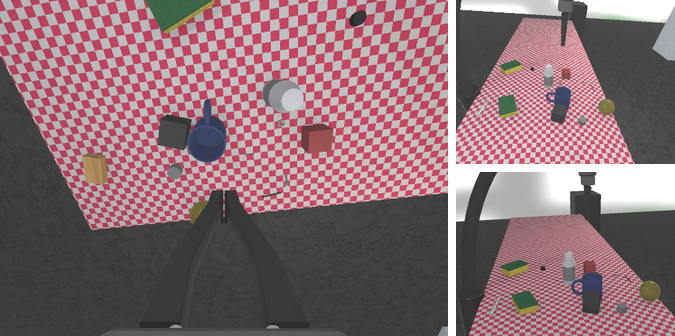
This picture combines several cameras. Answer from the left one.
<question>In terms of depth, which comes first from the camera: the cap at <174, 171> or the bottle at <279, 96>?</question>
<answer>the bottle</answer>
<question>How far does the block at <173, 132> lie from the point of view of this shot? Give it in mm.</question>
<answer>371 mm</answer>
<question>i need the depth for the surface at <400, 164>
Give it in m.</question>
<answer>0.446 m</answer>
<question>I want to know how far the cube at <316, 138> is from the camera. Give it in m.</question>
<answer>0.380 m</answer>
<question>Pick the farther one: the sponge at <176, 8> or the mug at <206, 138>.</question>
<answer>the mug</answer>
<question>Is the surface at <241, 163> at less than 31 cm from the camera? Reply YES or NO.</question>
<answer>NO</answer>
